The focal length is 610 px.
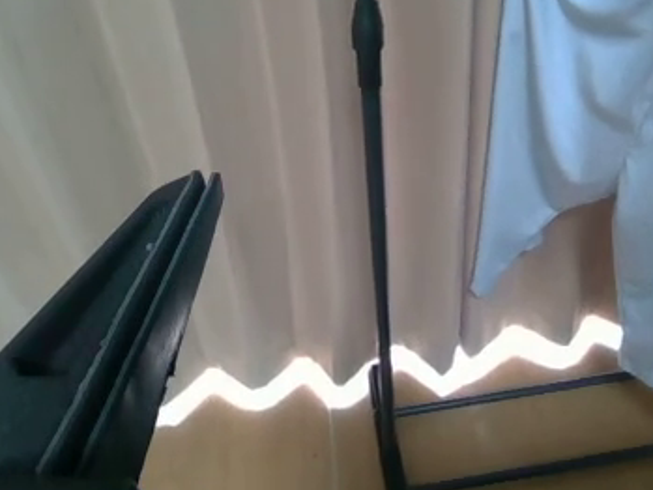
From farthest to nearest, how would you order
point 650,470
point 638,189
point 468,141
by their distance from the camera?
point 650,470 → point 468,141 → point 638,189

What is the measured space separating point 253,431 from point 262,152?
63.5 cm

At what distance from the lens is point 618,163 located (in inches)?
31.81

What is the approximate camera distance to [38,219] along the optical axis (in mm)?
1026

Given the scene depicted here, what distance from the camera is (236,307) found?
117.1 cm

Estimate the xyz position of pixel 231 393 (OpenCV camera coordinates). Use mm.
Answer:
(-204, 323, 1386)

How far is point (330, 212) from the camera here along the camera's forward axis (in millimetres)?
1036

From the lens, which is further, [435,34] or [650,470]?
[650,470]

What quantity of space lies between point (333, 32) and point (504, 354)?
0.810 m

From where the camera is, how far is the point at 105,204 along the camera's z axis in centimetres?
103.5

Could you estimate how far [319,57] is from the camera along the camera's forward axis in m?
0.851

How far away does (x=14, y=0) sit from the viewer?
0.788 meters

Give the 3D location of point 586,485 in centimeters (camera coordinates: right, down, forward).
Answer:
(49.2, 45.5, 111.9)

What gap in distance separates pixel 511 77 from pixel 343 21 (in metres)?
0.258

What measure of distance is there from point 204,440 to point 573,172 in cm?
93.2

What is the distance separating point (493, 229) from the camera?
3.374 ft

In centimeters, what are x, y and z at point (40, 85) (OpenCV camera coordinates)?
(-38.7, -22.1, 86.5)

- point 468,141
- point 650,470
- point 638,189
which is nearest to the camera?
point 638,189

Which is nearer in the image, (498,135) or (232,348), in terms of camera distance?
(498,135)

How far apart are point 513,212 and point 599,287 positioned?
1.124 feet

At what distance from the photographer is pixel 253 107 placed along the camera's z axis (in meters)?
0.949

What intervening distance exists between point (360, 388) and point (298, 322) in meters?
0.207
